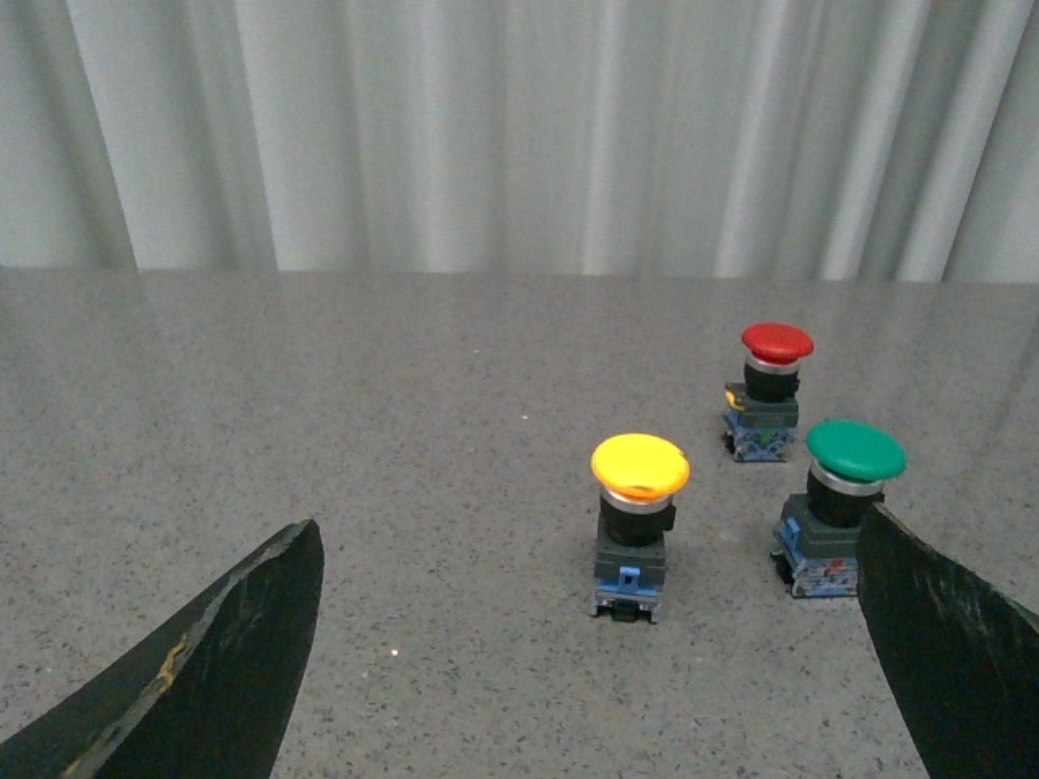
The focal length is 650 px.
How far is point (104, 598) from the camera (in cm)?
28.9
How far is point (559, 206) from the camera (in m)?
0.651
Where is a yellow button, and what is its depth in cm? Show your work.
Position in the image: (640, 466)
Edge pixels: (591, 467), (690, 467)
Size in the image = 690 − 591 = 99 px
Physical size ≈ 4.0 cm
Depth = focal length × physical size / size in the image = 650 × 4.0 / 99 = 26.3 cm
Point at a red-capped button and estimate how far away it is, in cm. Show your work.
Position in the image: (773, 341)
Edge pixels: (742, 336), (812, 350)
Size in the image = √((812 − 742)² + (350 − 336)²) = 71 px
Physical size ≈ 3.7 cm
Depth = focal length × physical size / size in the image = 650 × 3.7 / 71 = 33.9 cm
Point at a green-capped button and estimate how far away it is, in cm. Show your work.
Position in the image: (853, 450)
Edge pixels: (810, 451), (903, 451)
Size in the image = 903 − 810 = 93 px
Physical size ≈ 3.7 cm
Depth = focal length × physical size / size in the image = 650 × 3.7 / 93 = 25.9 cm
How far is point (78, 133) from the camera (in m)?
0.638
